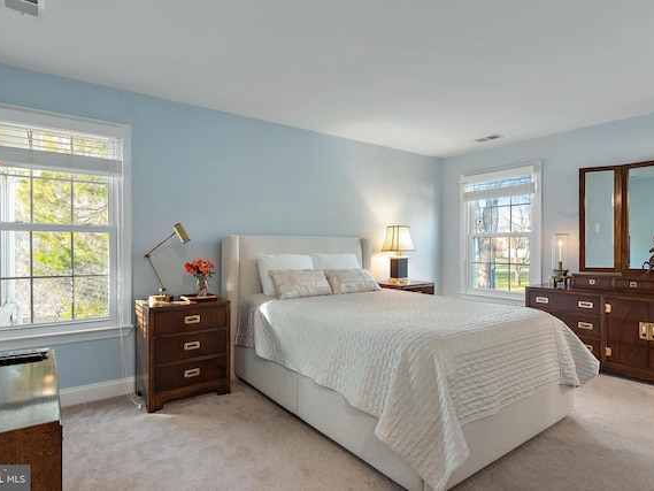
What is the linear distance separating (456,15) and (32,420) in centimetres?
259

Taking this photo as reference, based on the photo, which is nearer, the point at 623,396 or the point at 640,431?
the point at 640,431

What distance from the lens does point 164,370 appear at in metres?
2.80

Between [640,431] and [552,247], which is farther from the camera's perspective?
[552,247]

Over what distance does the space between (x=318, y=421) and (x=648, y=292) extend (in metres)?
3.08

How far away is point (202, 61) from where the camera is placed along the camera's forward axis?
261 centimetres

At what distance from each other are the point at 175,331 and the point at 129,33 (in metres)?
1.98

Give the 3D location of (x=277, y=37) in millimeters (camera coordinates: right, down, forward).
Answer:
(-299, -1252, 2310)

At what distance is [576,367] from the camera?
8.54ft

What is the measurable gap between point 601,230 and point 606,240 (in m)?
0.11

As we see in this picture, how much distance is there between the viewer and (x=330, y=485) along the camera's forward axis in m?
1.93

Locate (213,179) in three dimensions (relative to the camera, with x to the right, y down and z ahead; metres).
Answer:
(-1.05, -0.60, 3.53)

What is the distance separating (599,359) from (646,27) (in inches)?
110

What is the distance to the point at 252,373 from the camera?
320 centimetres

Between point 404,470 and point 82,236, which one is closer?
point 404,470

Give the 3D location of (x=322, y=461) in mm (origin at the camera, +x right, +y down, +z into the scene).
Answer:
(-27, 1205, 2146)

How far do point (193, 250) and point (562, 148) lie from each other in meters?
4.06

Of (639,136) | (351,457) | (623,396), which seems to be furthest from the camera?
(639,136)

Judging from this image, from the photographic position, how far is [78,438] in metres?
2.36

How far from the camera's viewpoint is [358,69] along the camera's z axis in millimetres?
2736

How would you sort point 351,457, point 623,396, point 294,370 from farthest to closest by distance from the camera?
1. point 623,396
2. point 294,370
3. point 351,457

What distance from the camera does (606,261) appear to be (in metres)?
3.97

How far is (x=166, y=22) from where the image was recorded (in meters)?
2.15
